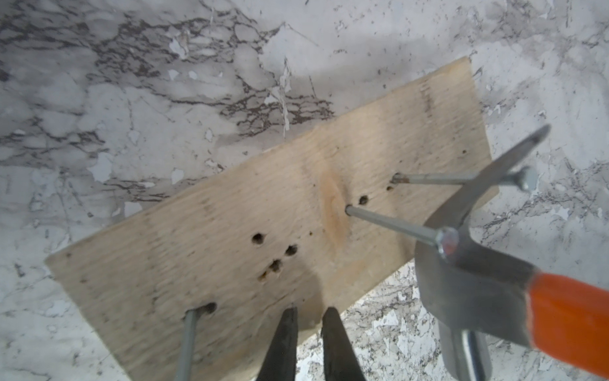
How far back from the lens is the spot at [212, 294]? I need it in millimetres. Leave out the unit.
80
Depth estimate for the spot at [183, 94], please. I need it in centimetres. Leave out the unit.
11.1
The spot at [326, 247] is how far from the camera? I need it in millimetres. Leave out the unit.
93
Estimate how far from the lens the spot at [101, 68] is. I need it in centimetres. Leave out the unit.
10.0
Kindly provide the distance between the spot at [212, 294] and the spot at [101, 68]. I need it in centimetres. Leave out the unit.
10.6
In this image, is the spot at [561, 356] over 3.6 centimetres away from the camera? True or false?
true
